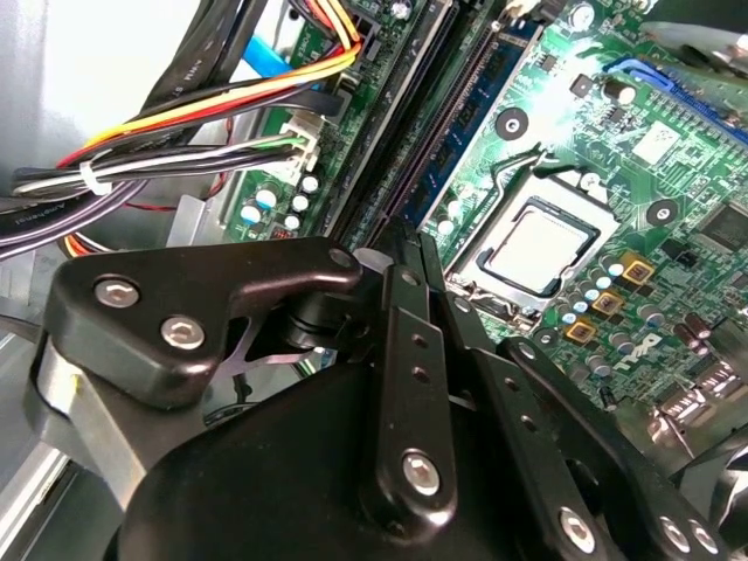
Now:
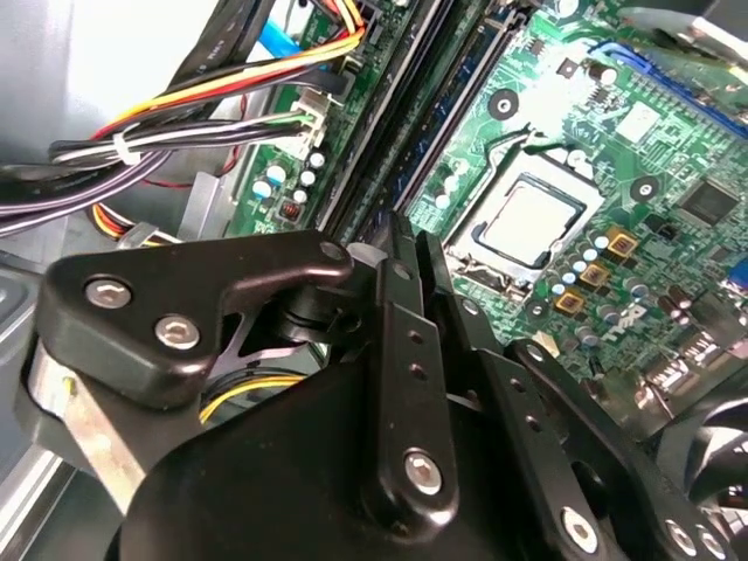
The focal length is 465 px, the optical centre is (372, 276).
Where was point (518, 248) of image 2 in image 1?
[526, 275]
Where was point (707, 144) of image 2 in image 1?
[730, 166]
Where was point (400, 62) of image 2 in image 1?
[400, 80]
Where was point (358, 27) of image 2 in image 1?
[354, 43]
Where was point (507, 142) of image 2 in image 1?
[516, 163]
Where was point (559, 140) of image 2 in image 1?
[571, 162]
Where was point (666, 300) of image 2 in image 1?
[683, 329]
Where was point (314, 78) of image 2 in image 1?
[306, 100]
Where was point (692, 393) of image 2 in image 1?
[710, 425]
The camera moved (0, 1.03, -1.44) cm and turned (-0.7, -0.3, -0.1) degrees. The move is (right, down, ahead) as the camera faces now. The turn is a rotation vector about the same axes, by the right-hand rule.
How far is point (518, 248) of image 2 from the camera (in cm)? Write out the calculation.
Match in image 1: (526, 275)
Lens distortion: small
With the camera's turn undone = (526, 275) rotated by (0.7, 0.3, 0.1) degrees = (529, 270)
Disparity in y = 270 - 248 = 22 px
Pixels from centre = 270 - 276 = -6 px
Depth = (focal length · move down - pixels from centre · move ahead) / disparity = (465 · 1.03 - (-6) · (-1.44)) / 22 = (478.95 - 8.64) / 22 = 470.31 / 22 = 21.4 cm
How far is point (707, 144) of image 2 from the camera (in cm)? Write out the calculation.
Match in image 1: (730, 166)
Lens distortion: small
With the camera's turn undone = (730, 166) rotated by (0.7, 0.3, 0.1) degrees = (735, 160)
Disparity in x = 735 - 707 = 28 px
Pixels from centre = 735 - 372 = 363 px
Depth = (focal length · move right - pixels from centre · move ahead) / disparity = (465 · 0 - 363 · (-1.44)) / 28 = (0 - (-522.72)) / 28 = 522.72 / 28 = 18.7 cm
